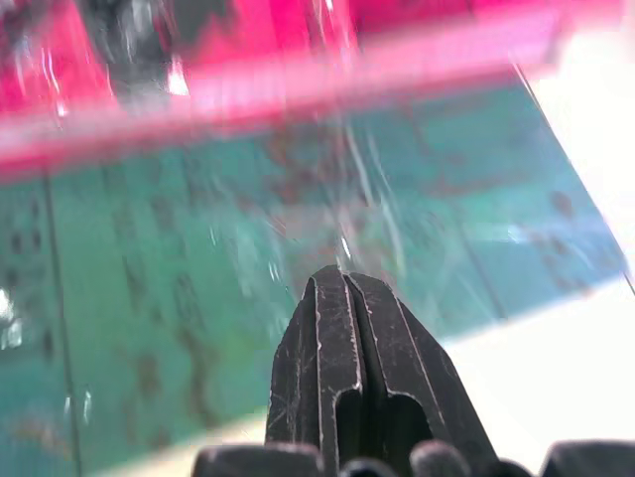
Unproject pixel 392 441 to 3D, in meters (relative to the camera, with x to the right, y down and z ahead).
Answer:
(0.013, 0.032, 0.060)

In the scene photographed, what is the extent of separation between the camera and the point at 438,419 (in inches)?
2.19

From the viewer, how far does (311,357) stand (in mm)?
64

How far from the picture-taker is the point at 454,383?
0.207ft

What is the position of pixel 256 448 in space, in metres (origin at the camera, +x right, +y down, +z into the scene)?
(-0.007, 0.025, 0.046)

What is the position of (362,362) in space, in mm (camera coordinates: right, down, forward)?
(8, 20, 64)

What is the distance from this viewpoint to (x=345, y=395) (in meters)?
0.058

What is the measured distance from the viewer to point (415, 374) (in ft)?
0.204

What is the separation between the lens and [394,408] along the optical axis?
0.194 feet

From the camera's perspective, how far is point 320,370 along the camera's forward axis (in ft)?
0.201

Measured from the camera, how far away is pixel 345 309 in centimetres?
7.3

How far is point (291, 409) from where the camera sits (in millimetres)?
58
